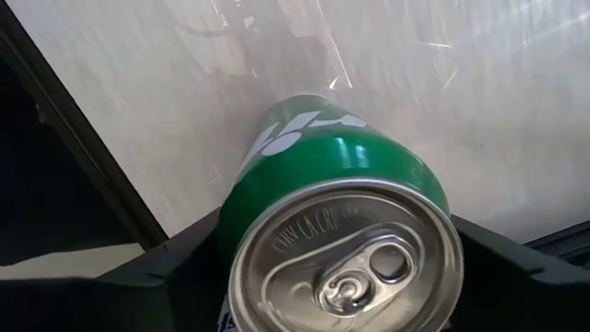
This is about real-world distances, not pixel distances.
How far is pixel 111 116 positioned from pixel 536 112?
0.270 meters

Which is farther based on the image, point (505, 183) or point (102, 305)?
point (505, 183)

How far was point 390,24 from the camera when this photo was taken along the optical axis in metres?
0.171

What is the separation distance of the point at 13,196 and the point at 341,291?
0.263 m

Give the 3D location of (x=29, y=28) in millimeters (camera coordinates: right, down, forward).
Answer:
(-154, -79, 170)

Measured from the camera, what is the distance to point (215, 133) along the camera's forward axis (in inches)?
7.58

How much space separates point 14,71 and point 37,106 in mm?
22

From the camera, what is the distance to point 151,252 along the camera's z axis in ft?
0.232

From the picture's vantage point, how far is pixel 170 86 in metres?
0.182

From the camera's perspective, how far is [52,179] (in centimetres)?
21.0

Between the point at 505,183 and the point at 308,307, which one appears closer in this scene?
the point at 308,307

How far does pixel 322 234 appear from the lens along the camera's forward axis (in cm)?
6.9

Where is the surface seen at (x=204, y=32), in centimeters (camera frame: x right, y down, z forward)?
(-5.5, -7.7, 17.2)

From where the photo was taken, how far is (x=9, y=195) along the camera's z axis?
0.216 meters

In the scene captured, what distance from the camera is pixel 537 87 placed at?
0.184 m

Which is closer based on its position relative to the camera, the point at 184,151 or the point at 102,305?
the point at 102,305

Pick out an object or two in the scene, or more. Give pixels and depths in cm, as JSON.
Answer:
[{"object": "green can", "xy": [336, 184], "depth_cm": 6.5}]

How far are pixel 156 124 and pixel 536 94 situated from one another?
0.787ft
